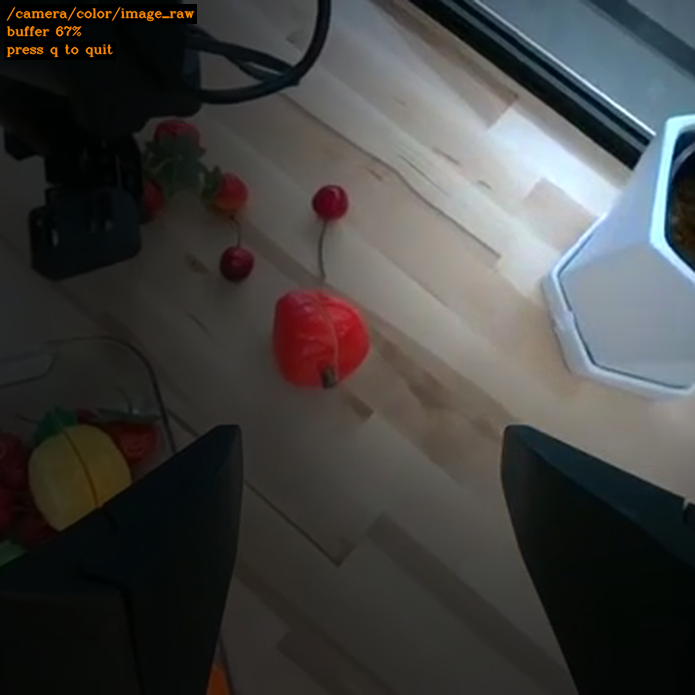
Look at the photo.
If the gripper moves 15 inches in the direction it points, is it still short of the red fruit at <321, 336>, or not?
no
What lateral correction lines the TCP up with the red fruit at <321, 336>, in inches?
0.6 inches left
